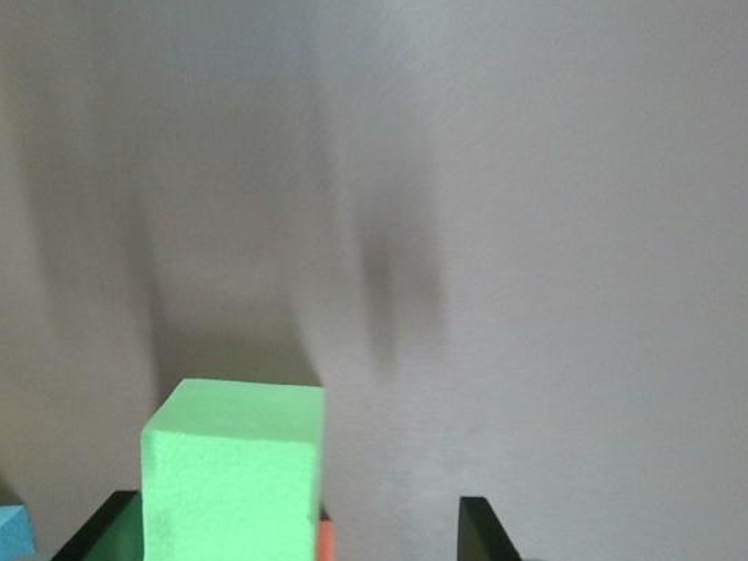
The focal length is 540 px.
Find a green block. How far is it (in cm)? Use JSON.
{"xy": [230, 449], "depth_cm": 16.5}
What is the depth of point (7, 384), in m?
0.235
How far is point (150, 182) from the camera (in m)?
0.217
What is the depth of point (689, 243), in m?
0.216
